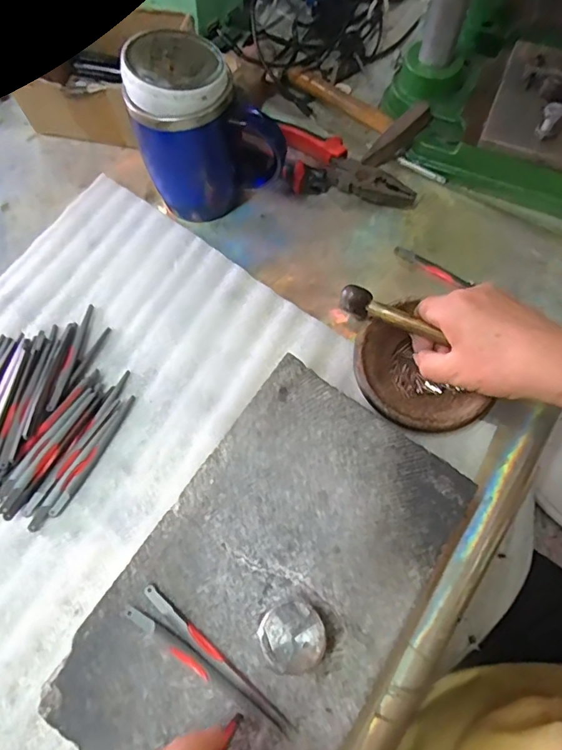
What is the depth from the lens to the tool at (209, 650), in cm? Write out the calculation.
Edges: (146, 588), (286, 729)
Actual span across the line of sight ≈ 10.9 cm
Apparent span = √((286 - 146)² + (729 - 588)²) = 199 px
Focal length ≈ 480 px
Distance = focal length · actual span / apparent span = 480 · 10.9 / 199 = 26.3 cm
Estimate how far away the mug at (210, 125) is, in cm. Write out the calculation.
Edges: (132, 37), (239, 203)
Actual span across the line of sight ≈ 16.8 cm
Apparent span = √((239 - 132)² + (203 - 37)²) = 197 px
Distance = focal length · actual span / apparent span = 480 · 16.8 / 197 = 40.9 cm
